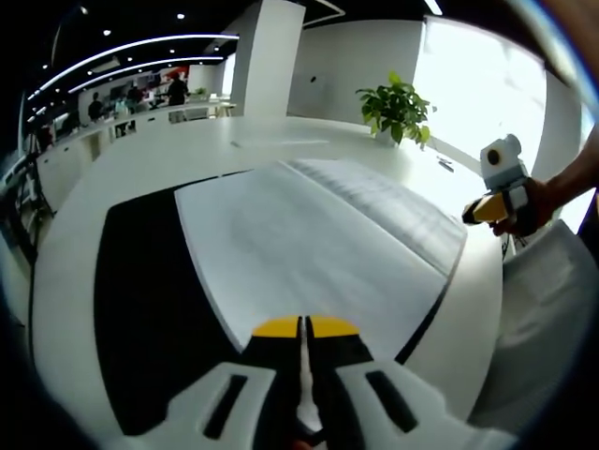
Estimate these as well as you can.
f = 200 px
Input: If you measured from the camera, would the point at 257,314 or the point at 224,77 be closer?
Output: The point at 257,314
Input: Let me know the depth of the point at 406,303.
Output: 13.9 cm
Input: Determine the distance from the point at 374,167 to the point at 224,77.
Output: 700.5 cm
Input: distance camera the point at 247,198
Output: 23.2 cm
